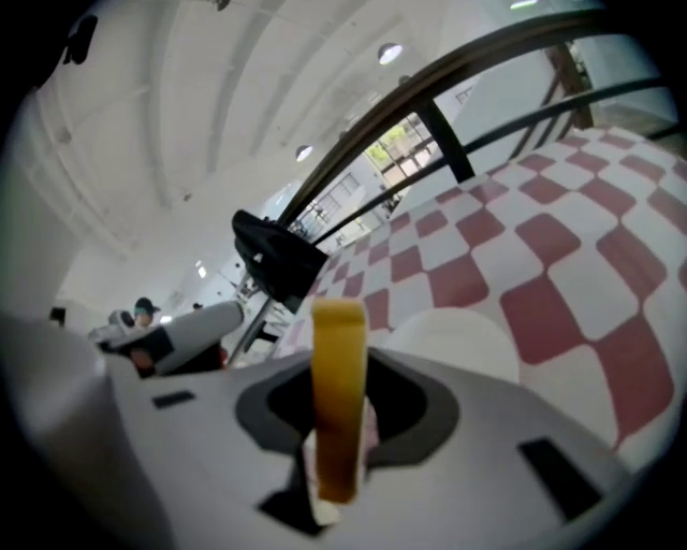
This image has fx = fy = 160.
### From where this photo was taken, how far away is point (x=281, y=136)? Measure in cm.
Roughly 396 cm.

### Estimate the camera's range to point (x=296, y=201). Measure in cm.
It's roughly 66 cm from the lens.

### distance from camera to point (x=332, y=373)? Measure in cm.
7 cm from the camera.

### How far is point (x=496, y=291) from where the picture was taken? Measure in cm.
Estimated at 15 cm.

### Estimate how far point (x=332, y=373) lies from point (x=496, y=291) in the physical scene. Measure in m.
Estimated: 0.20 m.

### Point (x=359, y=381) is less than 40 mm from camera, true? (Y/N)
N.

